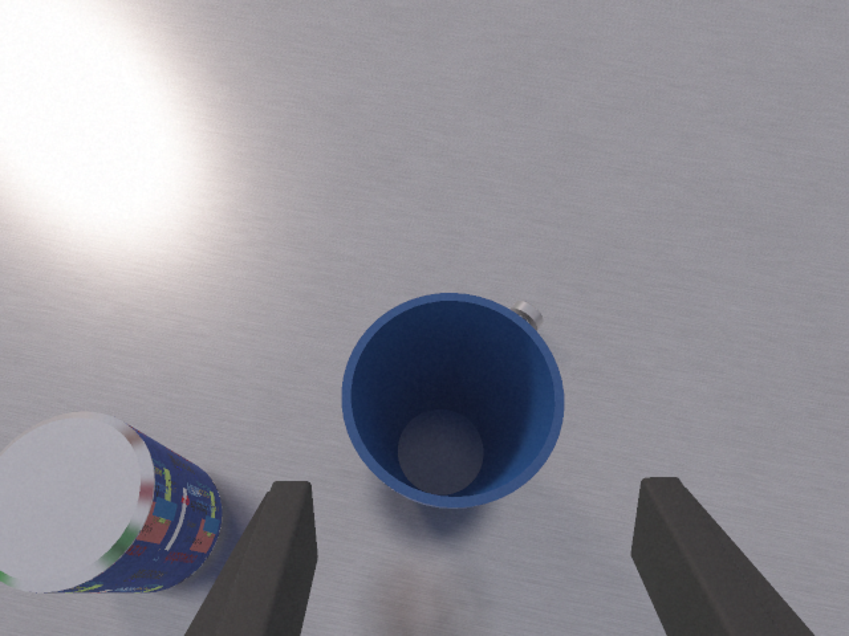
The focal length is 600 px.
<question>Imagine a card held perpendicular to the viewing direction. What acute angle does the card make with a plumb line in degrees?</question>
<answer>65</answer>
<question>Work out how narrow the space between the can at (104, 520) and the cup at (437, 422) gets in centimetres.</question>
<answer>8.5</answer>
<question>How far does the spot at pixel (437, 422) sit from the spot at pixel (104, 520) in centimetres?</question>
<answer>19.1</answer>
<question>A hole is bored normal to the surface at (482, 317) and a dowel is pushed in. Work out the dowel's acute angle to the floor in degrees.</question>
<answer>6</answer>
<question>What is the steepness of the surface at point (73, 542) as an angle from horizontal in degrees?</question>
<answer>0</answer>
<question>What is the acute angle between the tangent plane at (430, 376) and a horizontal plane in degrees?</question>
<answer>80</answer>
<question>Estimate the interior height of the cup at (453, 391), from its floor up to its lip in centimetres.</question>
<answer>11.8</answer>
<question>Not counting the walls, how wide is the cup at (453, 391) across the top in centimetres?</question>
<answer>8.8</answer>
